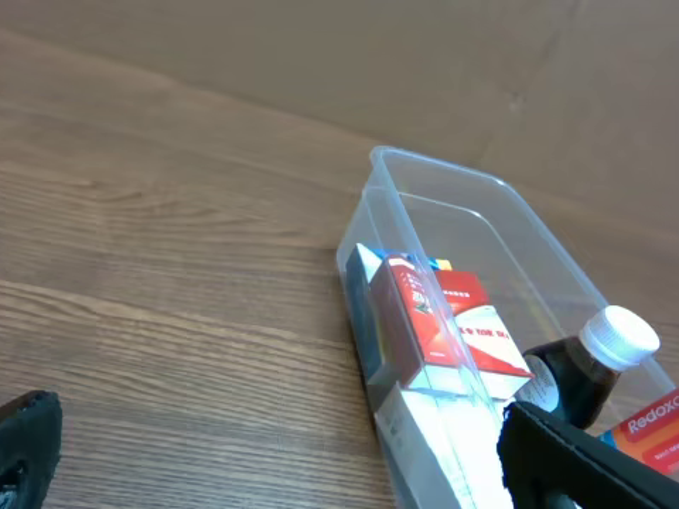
Prompt: Left or right: where is the white round cap at <618, 337> relative to the jaws? Return JSON.
Response: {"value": "right"}

Prompt: How much farther forward along the gripper's axis is the white round cap at <618, 337> than the fingertips? Answer in millimeters. Return JSON.
Response: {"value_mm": 124}

